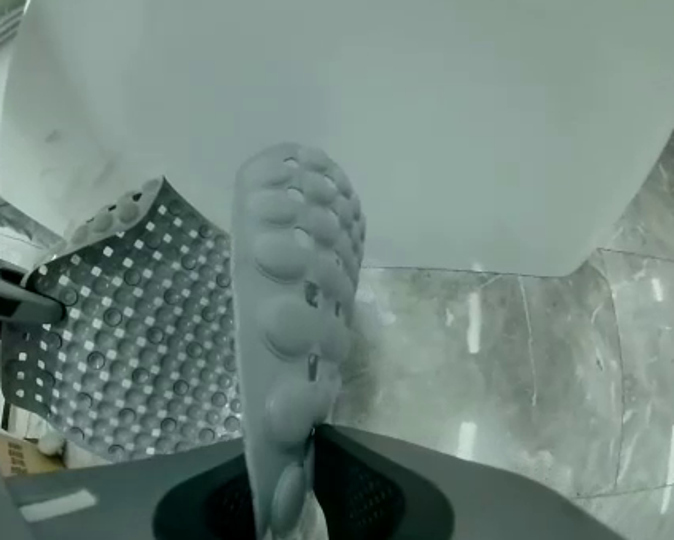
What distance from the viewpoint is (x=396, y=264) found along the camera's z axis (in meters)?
0.406

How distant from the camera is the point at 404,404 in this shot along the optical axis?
0.295m

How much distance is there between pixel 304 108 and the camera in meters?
0.240

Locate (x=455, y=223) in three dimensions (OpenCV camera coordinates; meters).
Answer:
(0.159, -0.066, 0.313)

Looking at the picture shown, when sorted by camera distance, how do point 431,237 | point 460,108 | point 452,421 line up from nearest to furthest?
1. point 460,108
2. point 452,421
3. point 431,237

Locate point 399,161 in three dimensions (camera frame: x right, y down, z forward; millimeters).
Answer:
(72, -125, 266)

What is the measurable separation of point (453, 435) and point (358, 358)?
0.175 m

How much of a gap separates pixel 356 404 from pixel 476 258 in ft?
0.934

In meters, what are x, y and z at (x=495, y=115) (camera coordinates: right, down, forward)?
(0.154, -0.155, 0.199)

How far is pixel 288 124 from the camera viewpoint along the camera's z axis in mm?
255

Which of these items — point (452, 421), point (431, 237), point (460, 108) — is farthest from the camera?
point (431, 237)

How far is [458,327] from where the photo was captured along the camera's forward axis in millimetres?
329

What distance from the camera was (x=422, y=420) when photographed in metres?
0.278

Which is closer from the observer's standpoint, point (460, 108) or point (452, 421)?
point (460, 108)

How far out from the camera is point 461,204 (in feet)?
0.944

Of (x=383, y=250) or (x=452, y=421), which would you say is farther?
(x=383, y=250)

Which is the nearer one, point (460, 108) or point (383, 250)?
point (460, 108)

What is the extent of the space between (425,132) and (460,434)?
0.363m

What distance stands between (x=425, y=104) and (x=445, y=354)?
0.307 metres

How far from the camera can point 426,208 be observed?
30.7 cm

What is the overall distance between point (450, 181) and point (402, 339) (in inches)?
8.77

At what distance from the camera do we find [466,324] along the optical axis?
12.90 inches

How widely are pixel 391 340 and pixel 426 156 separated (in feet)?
0.821
